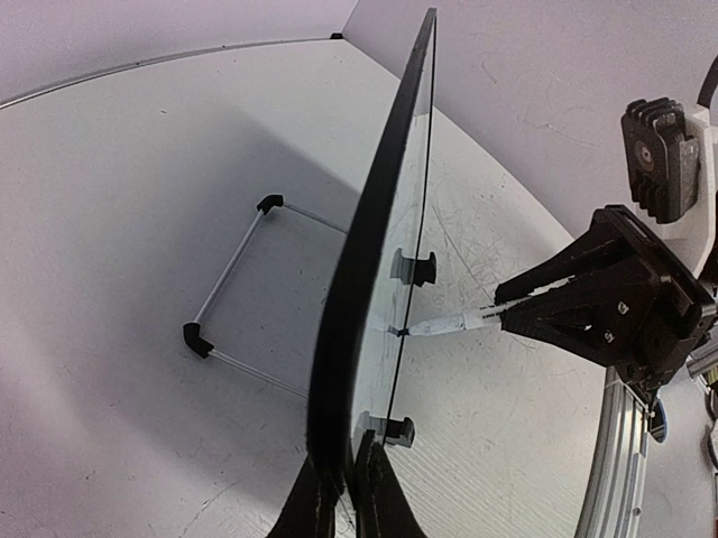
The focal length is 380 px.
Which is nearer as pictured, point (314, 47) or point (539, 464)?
point (539, 464)

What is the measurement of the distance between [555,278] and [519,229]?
38.0cm

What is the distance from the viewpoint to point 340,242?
1.147ft

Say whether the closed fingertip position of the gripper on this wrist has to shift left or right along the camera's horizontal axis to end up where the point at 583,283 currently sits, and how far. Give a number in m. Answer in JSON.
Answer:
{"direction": "right", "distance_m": 0.115}

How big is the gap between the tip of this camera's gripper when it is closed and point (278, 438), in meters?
0.153

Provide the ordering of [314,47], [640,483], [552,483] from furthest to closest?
[314,47], [640,483], [552,483]

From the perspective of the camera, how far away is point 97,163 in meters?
0.277

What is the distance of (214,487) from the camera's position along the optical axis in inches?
7.51

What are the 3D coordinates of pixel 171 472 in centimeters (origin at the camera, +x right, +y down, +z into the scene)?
(-10.4, 12.3, 18.4)

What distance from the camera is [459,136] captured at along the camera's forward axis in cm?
62.3

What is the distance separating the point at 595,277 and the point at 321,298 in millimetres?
204

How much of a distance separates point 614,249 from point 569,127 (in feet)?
1.676

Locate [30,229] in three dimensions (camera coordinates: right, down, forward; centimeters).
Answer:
(-24.0, -2.5, 21.8)

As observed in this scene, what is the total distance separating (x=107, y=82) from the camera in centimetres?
33.7

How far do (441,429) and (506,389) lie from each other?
9.7 cm

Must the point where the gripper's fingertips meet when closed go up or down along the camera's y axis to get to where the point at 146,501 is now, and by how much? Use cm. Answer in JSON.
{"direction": "down", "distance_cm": 8.5}

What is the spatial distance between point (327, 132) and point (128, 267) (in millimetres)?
290

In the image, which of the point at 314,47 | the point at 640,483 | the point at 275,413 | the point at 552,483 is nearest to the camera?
the point at 275,413

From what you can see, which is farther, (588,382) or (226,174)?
(588,382)

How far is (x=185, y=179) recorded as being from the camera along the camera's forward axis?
12.27 inches

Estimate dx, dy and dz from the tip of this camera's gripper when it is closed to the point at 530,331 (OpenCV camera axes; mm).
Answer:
(93, -16, 86)

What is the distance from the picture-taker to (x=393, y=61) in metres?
0.691

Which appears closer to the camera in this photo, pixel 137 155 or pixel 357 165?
pixel 137 155

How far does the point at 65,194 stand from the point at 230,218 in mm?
145

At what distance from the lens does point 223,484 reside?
0.636 ft

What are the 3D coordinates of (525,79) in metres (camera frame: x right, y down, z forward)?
(0.309, -0.321, 0.569)

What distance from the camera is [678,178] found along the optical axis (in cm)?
11.8
